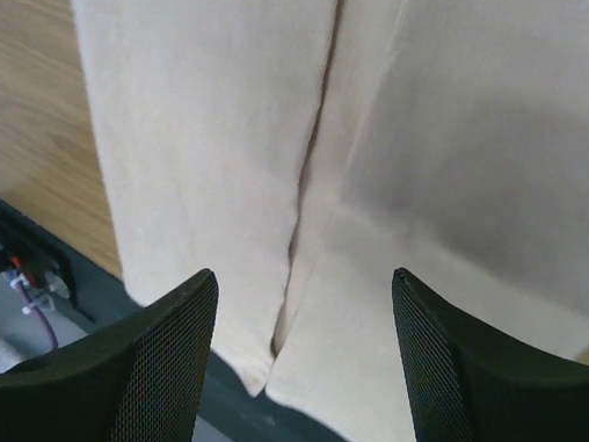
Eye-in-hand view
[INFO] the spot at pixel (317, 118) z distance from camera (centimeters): 16.2
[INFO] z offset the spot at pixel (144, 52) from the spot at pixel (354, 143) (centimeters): 3.5
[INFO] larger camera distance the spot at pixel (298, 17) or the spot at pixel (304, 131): spot at pixel (304, 131)
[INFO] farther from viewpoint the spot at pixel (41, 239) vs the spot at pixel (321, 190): spot at pixel (41, 239)
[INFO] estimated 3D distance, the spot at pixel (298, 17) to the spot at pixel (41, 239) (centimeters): 33.2
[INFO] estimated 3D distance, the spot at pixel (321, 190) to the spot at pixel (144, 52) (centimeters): 9.5
